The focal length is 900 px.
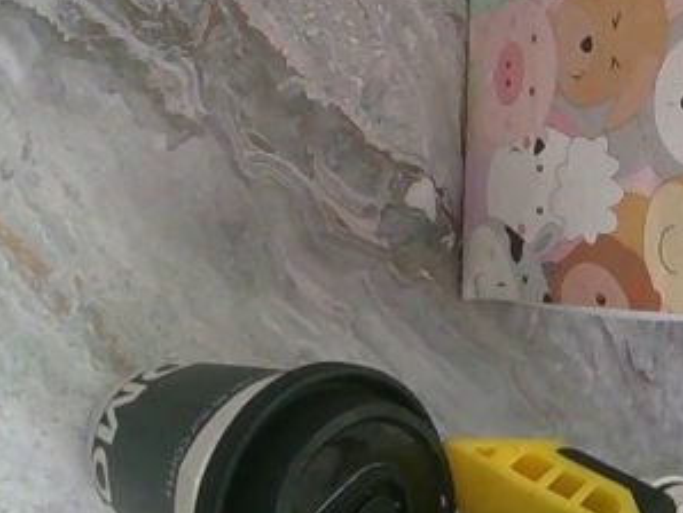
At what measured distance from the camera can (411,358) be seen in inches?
17.17

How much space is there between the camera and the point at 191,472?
250mm

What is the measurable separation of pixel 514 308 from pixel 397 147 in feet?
0.380

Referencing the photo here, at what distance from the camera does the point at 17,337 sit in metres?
0.322

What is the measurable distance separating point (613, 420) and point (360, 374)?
32.1 cm

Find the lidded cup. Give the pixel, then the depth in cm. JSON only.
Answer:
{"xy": [294, 502], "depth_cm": 24.1}

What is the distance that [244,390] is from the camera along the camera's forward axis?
0.869 ft

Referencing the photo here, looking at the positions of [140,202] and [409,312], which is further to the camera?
[409,312]

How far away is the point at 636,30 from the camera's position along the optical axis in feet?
1.175

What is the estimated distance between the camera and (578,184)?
15.13 inches

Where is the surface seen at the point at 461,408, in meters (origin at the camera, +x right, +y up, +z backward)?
(0.062, -0.078, -0.457)

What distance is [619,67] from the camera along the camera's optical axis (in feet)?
1.196

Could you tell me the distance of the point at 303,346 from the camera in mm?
397

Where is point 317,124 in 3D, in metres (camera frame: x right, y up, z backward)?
(-0.010, 0.058, -0.398)

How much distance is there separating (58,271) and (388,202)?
0.159 metres

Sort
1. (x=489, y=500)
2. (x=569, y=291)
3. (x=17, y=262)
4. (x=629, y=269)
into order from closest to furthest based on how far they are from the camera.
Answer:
(x=489, y=500), (x=17, y=262), (x=629, y=269), (x=569, y=291)

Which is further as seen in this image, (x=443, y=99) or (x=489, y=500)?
(x=443, y=99)

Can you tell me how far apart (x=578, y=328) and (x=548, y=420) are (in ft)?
0.183
